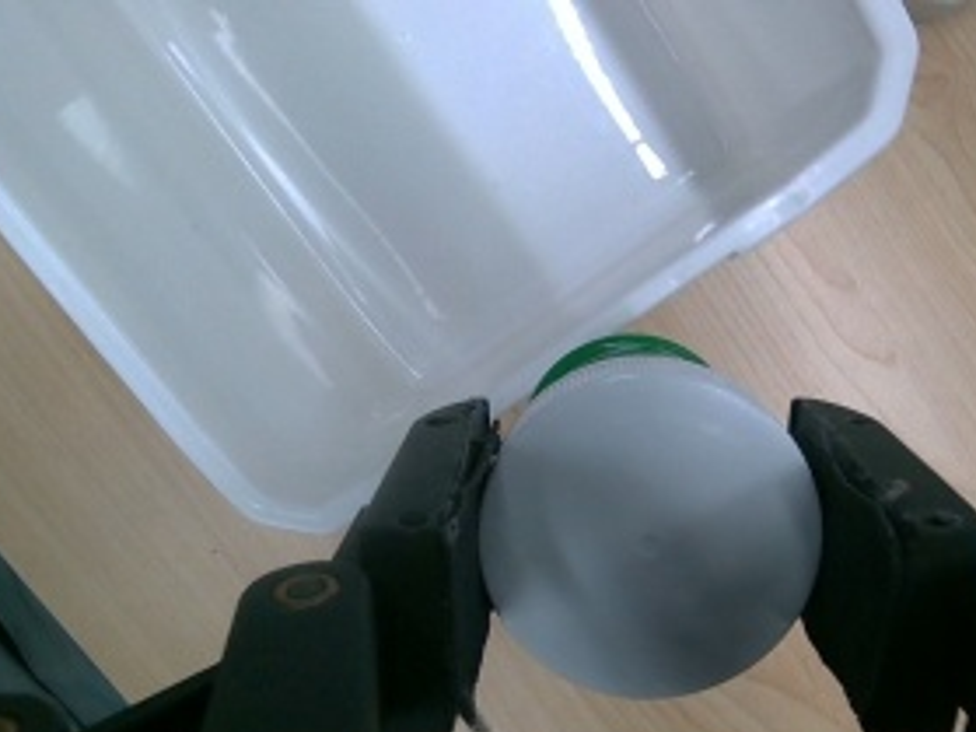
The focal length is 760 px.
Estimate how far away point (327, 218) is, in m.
0.281
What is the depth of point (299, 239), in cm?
28.0
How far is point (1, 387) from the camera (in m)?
0.300
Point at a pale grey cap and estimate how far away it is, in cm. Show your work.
Position in the image: (645, 534)
Edges: (547, 667), (749, 398)
Size in the image = √((749 - 547)² + (667 - 398)²) = 336 px
Real size ≈ 3.9 cm
Distance from the camera = focal length × real size / size in the image = 760 × 3.9 / 336 = 8.8 cm
